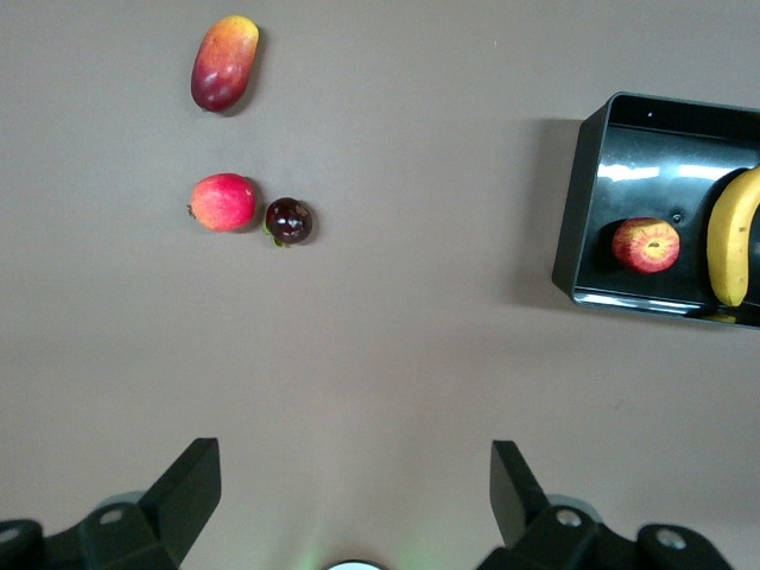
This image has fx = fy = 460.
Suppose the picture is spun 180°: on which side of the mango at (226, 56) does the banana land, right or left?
Left

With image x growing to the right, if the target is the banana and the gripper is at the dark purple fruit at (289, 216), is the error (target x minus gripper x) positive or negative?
Positive

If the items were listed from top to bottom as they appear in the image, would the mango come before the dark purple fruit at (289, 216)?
Yes

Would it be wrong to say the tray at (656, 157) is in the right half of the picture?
No

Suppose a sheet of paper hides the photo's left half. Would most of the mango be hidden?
Yes

